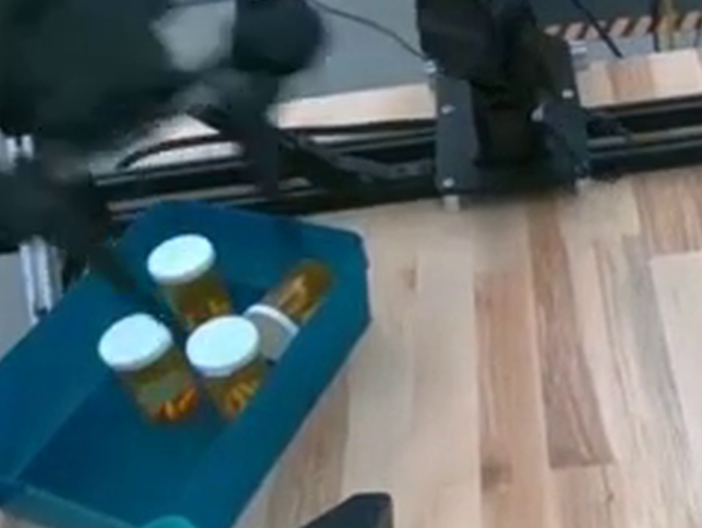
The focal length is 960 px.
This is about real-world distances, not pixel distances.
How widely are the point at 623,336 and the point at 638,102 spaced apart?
27.6 cm

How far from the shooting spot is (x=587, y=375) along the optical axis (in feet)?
2.086

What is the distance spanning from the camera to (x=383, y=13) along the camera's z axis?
2.892 meters

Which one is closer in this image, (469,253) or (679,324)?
(679,324)

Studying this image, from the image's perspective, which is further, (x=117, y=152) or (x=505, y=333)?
(x=505, y=333)

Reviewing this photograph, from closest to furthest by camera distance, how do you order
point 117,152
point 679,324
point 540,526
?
point 117,152 < point 540,526 < point 679,324

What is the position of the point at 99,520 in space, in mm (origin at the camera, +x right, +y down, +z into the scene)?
(-143, 149, 577)

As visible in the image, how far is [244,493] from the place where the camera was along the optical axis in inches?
24.31

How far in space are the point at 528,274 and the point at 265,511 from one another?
0.267 m

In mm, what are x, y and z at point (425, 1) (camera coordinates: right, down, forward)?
(56, -184, 698)

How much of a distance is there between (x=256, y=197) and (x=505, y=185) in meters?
0.213

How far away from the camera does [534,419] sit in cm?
61.8

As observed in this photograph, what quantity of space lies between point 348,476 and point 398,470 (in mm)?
33

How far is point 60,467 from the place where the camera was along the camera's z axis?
0.687 meters

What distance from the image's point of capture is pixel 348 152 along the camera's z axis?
0.886 metres

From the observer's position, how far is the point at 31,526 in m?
0.652

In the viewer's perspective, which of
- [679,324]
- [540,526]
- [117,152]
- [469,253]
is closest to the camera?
[117,152]

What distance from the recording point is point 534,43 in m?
0.738

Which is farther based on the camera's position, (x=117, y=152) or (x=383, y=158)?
(x=383, y=158)

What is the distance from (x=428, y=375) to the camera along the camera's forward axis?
67.3 cm

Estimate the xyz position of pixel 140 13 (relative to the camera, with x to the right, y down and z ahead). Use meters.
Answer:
(-0.081, -0.099, 0.414)

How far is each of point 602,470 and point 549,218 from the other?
0.848ft

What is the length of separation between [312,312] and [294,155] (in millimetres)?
158
